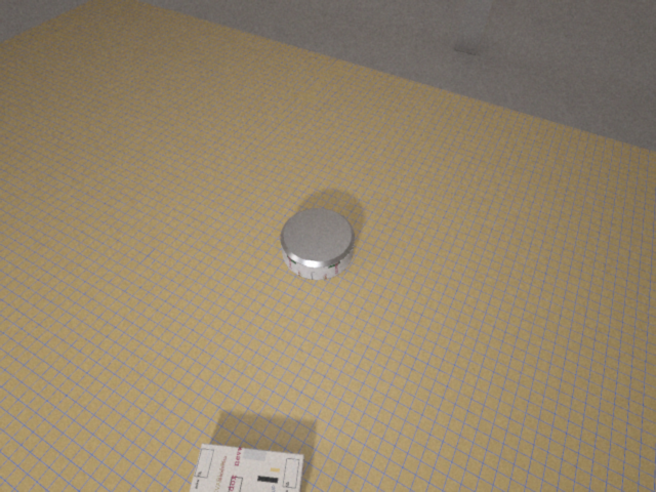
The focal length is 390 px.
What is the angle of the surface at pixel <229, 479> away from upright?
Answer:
90°
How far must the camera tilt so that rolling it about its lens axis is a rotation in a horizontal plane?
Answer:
36°
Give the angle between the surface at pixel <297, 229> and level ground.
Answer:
0°
